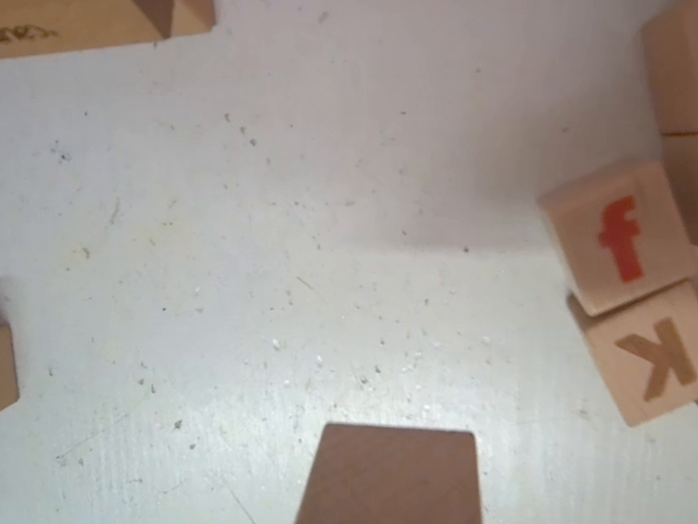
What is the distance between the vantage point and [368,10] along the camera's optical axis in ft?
0.551

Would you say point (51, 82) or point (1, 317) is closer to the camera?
point (51, 82)

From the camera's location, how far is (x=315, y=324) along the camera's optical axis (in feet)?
0.632

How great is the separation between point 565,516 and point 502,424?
1.55 inches

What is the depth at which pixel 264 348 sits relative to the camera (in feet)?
0.652

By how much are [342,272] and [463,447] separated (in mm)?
94

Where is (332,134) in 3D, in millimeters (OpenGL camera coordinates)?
(-5, 39, -178)

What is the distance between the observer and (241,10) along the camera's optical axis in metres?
0.177

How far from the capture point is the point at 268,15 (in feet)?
0.576

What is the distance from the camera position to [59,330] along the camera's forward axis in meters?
0.218

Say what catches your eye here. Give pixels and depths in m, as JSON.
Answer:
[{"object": "table", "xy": [231, 288], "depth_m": 0.197}]

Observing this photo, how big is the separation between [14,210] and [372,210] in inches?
5.31

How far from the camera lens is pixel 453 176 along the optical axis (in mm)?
171

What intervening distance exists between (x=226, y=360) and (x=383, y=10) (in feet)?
0.411

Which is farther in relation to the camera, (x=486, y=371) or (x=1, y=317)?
(x=1, y=317)

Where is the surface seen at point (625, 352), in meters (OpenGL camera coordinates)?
(0.075, -0.023, -0.140)

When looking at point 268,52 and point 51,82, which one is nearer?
point 268,52

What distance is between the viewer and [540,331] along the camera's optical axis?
17.4cm
